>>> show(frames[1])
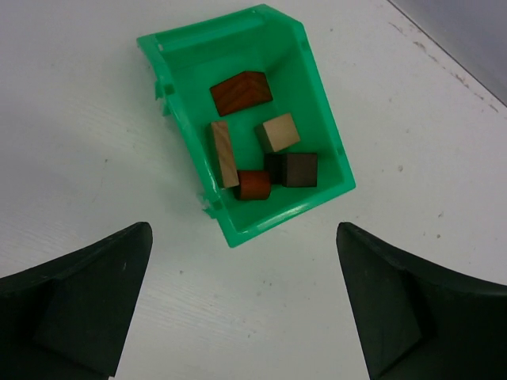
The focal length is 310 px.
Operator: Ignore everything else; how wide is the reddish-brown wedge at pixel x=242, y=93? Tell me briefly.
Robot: That'd be about 3.2 cm.
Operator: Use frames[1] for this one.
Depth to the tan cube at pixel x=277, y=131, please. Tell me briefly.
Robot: About 29.7 cm from the camera.
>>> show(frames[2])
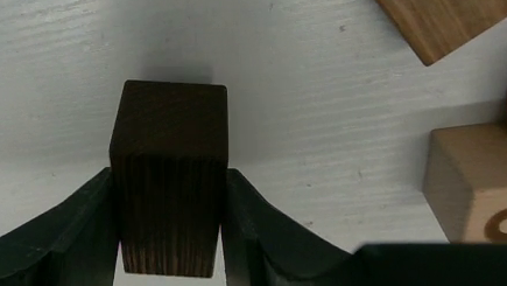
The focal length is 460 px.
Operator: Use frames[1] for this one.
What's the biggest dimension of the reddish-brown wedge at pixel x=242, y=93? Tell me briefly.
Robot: Estimated 5.6 cm.
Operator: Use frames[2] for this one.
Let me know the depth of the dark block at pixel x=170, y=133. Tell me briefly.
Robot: 12.0 cm.
